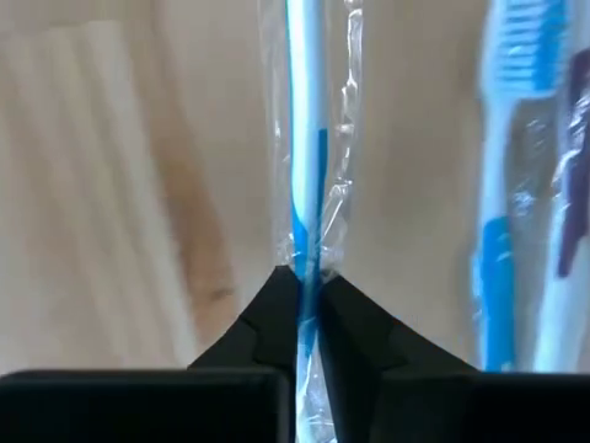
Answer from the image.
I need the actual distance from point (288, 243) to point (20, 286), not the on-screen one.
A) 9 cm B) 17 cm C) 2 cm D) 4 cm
A)
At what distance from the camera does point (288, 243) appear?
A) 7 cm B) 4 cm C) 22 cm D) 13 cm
D)
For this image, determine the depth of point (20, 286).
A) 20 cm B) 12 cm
B)
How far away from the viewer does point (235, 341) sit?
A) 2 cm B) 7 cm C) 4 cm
B)
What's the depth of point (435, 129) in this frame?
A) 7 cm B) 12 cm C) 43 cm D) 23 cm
B)
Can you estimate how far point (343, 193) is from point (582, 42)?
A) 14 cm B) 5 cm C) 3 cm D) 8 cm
D)
